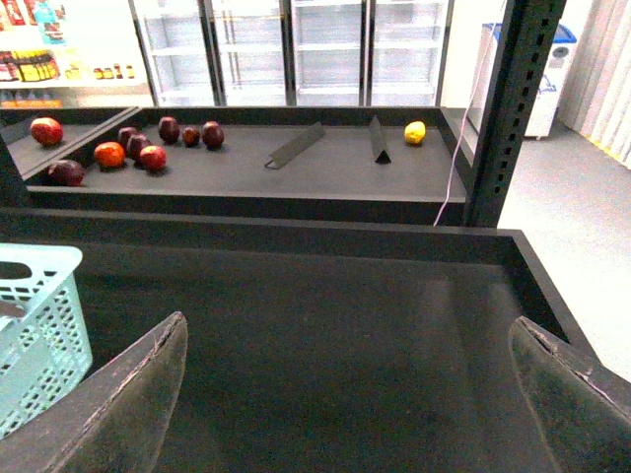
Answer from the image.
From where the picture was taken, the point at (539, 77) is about 0.617 m away.
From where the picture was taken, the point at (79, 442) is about 0.060 m away.
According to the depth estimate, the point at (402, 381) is 0.561 m from the camera.
